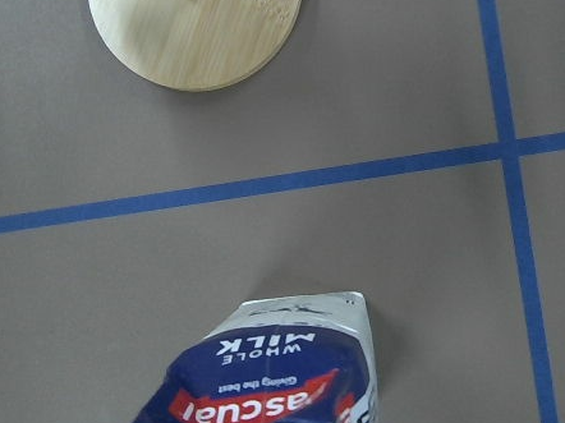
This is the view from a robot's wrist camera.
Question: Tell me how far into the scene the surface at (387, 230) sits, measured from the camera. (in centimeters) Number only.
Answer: 35.0

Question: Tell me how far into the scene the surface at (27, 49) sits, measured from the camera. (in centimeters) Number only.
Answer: 38.1

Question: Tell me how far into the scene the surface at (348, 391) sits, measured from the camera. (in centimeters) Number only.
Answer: 20.2

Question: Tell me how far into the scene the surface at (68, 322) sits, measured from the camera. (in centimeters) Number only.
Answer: 37.5

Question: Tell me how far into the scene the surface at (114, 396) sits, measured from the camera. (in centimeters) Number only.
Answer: 37.1

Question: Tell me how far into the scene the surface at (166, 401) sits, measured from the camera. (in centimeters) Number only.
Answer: 18.8

